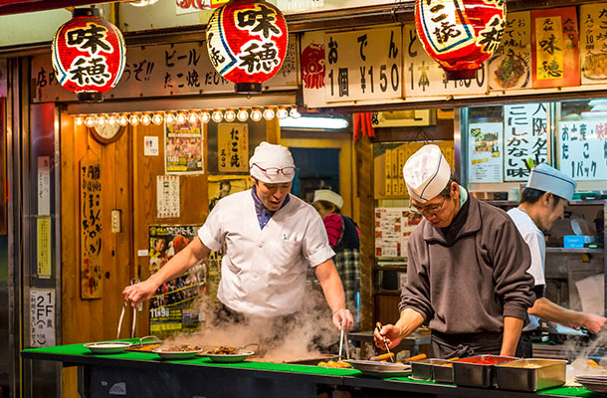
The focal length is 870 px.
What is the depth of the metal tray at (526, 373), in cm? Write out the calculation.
Endpoints: (495, 375), (566, 375)
Actual size ≈ 36.9 cm
Size in pixels = 566 - 495 = 71 px
Depth = focal length × actual size / size in pixels = 870 × 36.9 / 71 = 452.2 cm
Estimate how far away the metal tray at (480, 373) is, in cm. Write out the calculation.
Endpoints: (455, 359), (516, 359)
Actual size ≈ 32.3 cm
Size in pixels = 516 - 455 = 61 px
Depth = focal length × actual size / size in pixels = 870 × 32.3 / 61 = 460.7 cm
